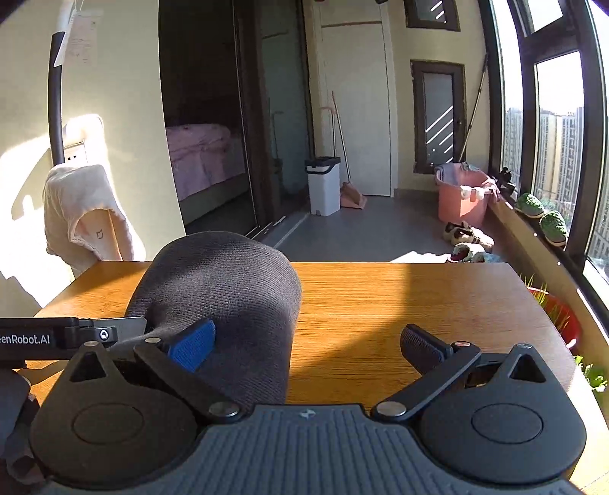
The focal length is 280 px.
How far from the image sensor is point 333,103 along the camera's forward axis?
2.12 m

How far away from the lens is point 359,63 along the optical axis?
1.91 meters

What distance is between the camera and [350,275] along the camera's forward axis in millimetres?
302

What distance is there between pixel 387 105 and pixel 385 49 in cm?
50.6

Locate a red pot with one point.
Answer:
(563, 320)

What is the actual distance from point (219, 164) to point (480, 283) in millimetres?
2135

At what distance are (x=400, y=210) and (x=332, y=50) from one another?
1.49m

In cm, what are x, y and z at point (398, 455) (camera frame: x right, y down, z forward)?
(1.7, 3.7, 4.2)

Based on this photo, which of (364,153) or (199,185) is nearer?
(199,185)

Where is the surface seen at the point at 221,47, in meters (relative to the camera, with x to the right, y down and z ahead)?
(-0.528, -1.283, 1.307)

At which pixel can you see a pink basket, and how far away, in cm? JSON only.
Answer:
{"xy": [462, 198], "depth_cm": 157.4}

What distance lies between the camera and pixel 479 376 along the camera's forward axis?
77 millimetres

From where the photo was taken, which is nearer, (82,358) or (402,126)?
(82,358)

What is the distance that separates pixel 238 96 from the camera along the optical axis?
1.42 meters

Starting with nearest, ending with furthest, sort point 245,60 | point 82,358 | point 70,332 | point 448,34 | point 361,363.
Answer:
point 82,358
point 70,332
point 361,363
point 245,60
point 448,34

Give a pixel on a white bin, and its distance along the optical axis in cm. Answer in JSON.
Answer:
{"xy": [323, 186], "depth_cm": 194.1}

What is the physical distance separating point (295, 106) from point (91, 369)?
8.023ft

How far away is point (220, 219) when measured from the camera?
78.82 inches

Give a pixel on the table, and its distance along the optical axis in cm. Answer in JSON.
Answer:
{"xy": [400, 296], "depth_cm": 26.0}

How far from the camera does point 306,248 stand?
1.64 meters

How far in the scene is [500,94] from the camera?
159.0 centimetres
